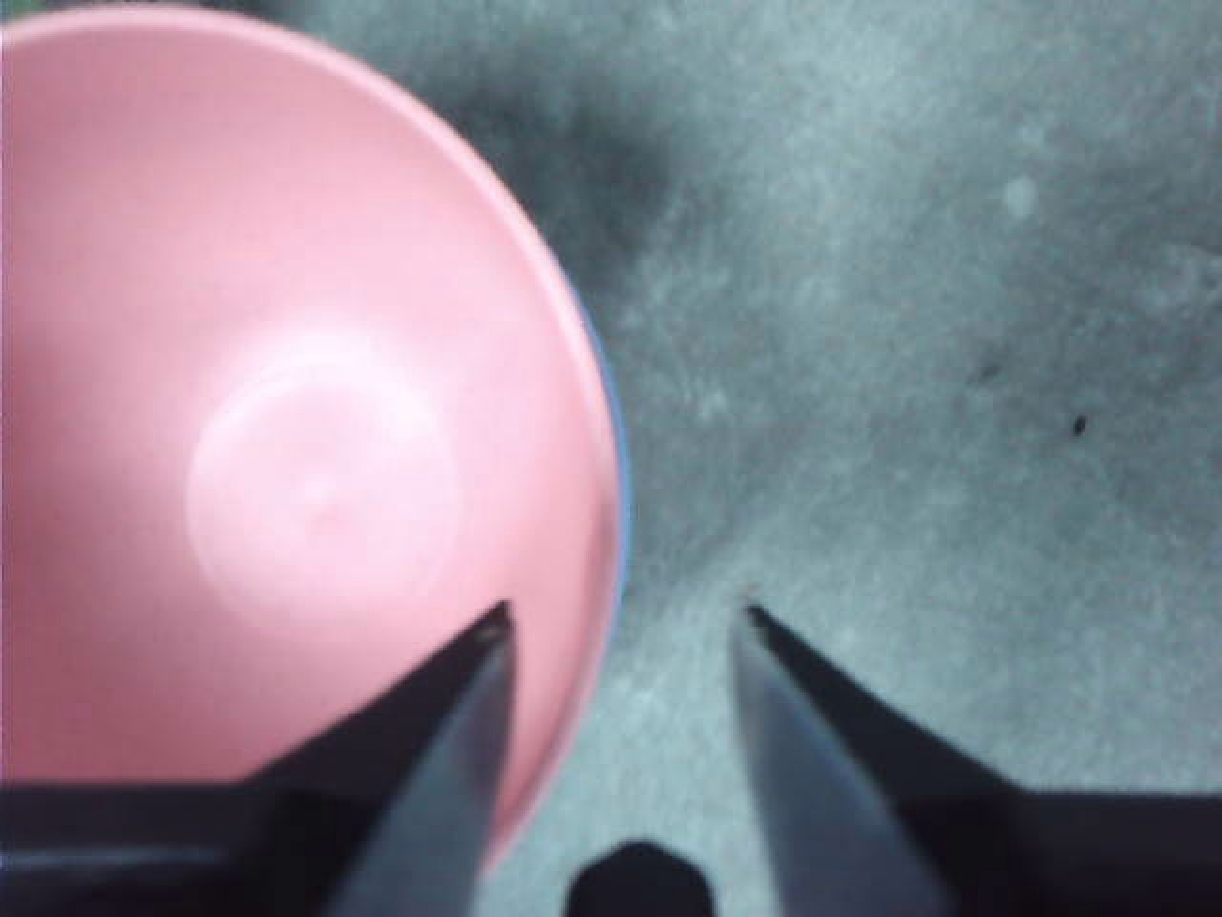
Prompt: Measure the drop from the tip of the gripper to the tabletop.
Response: The tips are 3.1 in up.

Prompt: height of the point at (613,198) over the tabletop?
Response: It's 0.0 in up.

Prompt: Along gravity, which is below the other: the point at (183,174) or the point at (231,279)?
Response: The point at (231,279) is lower.

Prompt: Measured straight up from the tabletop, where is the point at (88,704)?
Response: It's 2.1 in up.

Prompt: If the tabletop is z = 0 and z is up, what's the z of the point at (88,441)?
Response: It's 1.5 in up.

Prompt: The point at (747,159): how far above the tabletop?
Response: It's 0.0 in up.

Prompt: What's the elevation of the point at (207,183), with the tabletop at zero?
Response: Its height is 2.3 in.

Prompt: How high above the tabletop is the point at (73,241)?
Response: Its height is 2.3 in.

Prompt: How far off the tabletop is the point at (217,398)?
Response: Its height is 0.8 in.

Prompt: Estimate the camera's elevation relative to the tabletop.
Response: It's 8.3 in up.

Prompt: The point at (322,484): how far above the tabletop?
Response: Its height is 0.6 in.

